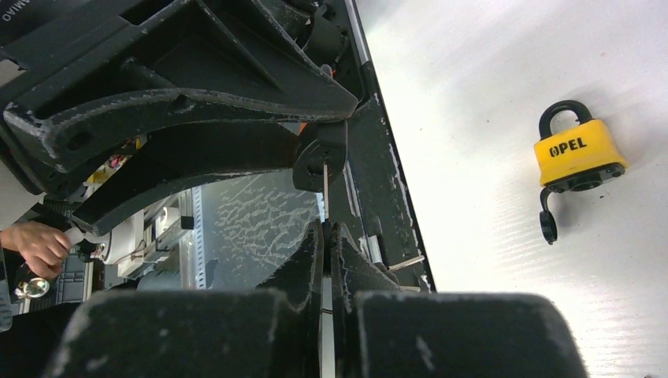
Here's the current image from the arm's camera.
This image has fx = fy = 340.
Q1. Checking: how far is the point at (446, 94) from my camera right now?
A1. Roughly 338 mm.

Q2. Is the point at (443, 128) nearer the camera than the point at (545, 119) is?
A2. No.

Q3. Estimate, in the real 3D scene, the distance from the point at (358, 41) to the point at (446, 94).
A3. Roughly 157 mm.

